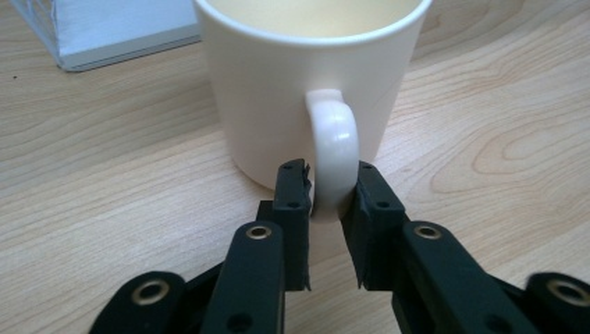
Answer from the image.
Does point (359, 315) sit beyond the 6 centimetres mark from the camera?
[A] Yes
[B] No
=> [A] Yes
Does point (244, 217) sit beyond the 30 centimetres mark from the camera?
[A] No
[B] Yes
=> [A] No
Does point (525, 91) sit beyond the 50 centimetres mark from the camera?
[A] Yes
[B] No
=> [B] No
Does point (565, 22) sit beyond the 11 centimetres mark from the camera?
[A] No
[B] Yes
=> [B] Yes
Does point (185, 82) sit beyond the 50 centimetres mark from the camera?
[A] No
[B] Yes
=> [A] No
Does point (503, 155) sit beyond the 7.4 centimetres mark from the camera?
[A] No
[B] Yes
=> [B] Yes
